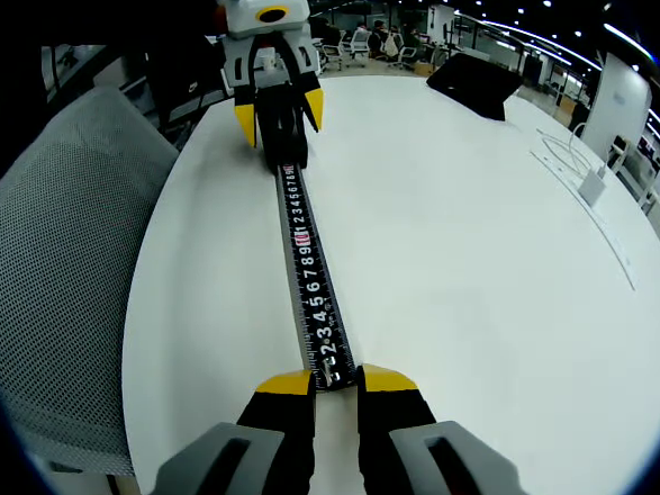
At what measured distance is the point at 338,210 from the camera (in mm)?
202

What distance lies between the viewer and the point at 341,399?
113 mm

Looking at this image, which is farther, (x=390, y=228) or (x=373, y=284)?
(x=390, y=228)

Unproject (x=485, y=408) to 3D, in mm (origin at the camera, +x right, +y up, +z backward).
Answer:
(96, -98, -98)

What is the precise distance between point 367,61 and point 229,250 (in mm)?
5291

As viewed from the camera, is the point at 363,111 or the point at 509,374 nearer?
the point at 509,374

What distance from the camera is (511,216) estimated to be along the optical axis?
192 mm

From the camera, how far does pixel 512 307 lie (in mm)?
137

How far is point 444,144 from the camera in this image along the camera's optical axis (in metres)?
0.275

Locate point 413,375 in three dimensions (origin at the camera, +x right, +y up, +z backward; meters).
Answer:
(0.049, -0.074, -0.119)

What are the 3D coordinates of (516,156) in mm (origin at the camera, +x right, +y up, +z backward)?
(292, 146, -270)

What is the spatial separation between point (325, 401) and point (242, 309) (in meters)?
0.081

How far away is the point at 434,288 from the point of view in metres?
0.153

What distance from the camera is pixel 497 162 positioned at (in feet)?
0.831

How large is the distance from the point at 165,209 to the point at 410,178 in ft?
0.893

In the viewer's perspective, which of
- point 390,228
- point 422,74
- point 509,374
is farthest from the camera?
point 422,74

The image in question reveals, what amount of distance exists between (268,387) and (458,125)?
1.410 feet

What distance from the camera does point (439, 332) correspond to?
0.439 feet

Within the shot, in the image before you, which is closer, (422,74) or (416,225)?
(416,225)

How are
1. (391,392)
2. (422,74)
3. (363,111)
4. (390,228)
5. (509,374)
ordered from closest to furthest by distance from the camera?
(391,392)
(509,374)
(390,228)
(363,111)
(422,74)

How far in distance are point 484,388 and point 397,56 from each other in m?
5.463

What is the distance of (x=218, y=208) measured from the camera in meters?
0.217
